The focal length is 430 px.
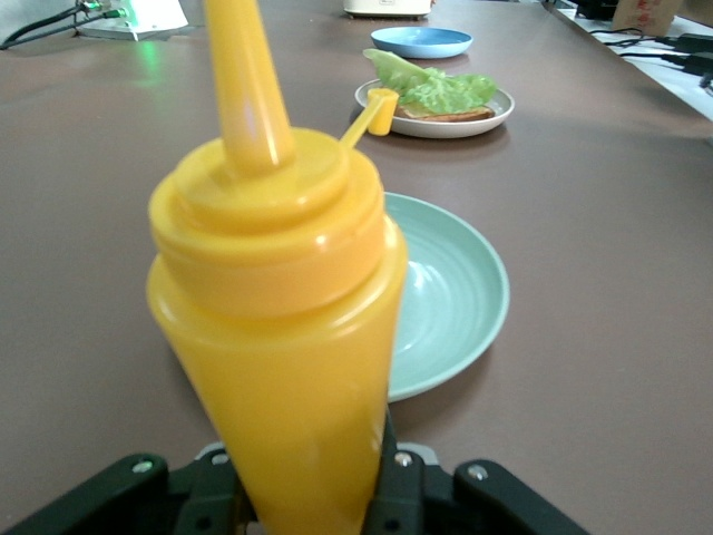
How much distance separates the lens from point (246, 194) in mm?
67

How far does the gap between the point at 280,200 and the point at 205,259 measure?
0.015m

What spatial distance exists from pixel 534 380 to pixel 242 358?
0.208 metres

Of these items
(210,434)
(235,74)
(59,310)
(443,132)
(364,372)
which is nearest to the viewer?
(235,74)

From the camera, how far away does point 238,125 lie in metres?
0.066

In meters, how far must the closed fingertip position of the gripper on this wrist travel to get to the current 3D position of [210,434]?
0.081

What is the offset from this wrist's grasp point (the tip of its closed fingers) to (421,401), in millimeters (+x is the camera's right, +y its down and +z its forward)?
(44, 10, 63)

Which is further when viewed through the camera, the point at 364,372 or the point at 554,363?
the point at 554,363

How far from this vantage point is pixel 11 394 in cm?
22.7

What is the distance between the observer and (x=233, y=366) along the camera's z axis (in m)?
0.073

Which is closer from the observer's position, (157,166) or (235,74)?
(235,74)

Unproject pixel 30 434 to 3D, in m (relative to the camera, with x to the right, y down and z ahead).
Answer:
(-0.161, 0.081, 0.210)

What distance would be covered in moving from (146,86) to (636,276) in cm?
68.2

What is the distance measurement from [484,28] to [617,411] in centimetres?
105.5

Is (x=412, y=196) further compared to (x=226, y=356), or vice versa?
(x=412, y=196)

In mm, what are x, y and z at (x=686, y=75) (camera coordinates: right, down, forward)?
(553, -328, 723)

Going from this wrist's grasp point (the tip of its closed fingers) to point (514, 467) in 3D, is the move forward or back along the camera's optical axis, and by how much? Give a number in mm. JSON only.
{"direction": "forward", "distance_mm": 35}

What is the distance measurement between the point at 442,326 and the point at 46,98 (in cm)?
65.4

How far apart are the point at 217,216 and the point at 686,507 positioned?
0.232 meters

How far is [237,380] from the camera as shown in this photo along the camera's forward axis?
75mm

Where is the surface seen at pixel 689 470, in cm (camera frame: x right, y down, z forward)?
(15.3, 9.4, 19.9)

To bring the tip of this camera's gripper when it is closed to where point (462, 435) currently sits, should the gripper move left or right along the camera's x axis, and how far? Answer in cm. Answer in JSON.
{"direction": "right", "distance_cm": 6.2}

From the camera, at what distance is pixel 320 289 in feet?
0.236

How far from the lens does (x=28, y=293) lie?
0.287 m

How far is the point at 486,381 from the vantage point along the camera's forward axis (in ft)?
0.776

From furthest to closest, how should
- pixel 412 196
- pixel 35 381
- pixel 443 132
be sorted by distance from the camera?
pixel 443 132 > pixel 412 196 > pixel 35 381

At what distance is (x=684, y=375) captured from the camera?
0.793 feet
